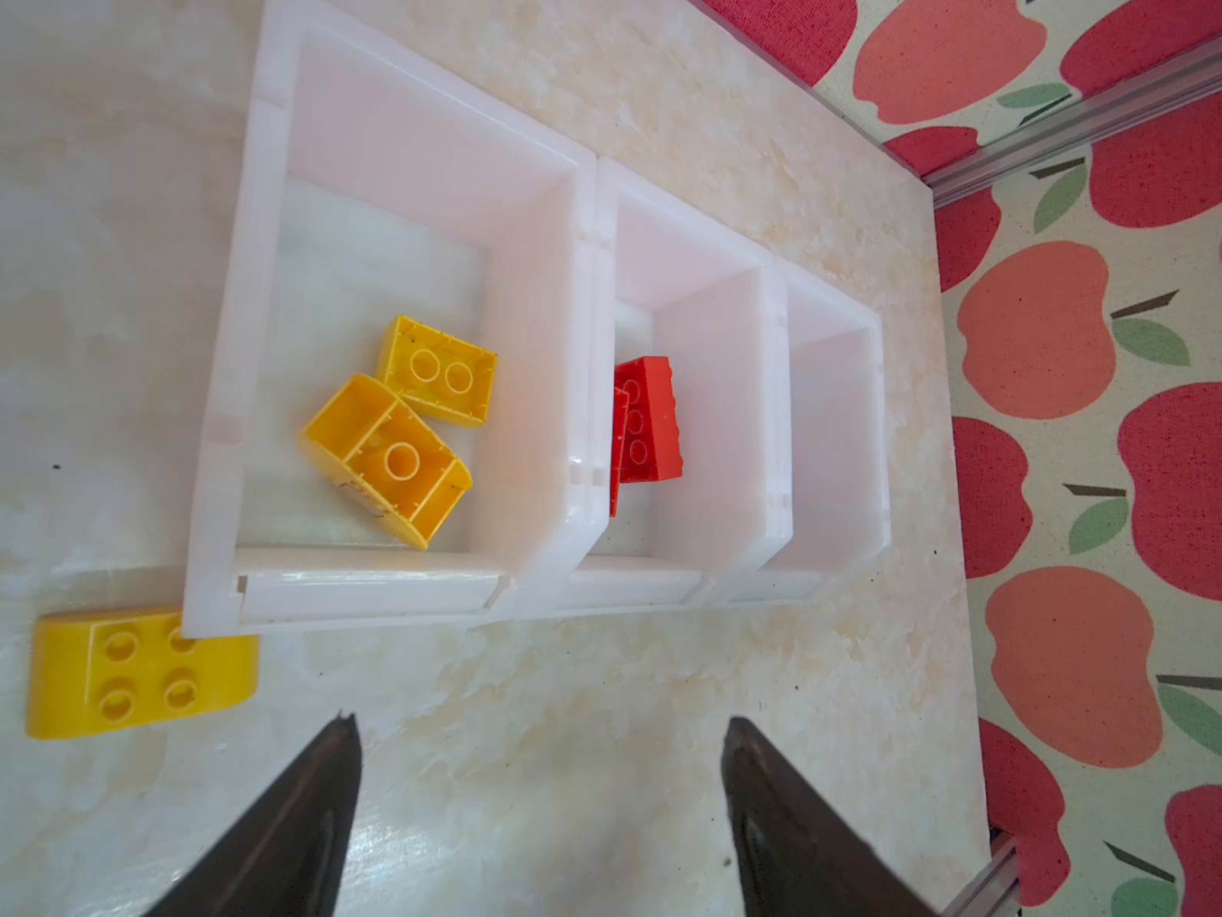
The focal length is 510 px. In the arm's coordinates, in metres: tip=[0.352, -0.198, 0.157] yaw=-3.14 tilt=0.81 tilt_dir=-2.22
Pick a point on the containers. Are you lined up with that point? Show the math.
Containers: at (389, 612)
Going straight down, the gripper lands at: (347, 625)
Gap right in the image ≈ 0.007 m
Gap up in the image ≈ 0.009 m
Image right, in the arm's axes = (cos(yaw), sin(yaw)) = (cos(-3.14), sin(-3.14)) = (-1.000, -0.002)
Image up, in the arm's axes = (-sin(yaw), cos(yaw)) = (0.002, -1.000)
Move = gap right × image right + gap up × image up = 0.007 × (-1.000, -0.002) + 0.009 × (0.002, -1.000) = (-0.007, -0.009) m
Target = tip + move = (0.352, -0.198) + (-0.007, -0.009) = (0.345, -0.207) m
Distance to move = √((-0.007)² + (-0.009)²) = 0.011 m
Lined up (within 0.02 m)? 0.011 < 0.02, so yes
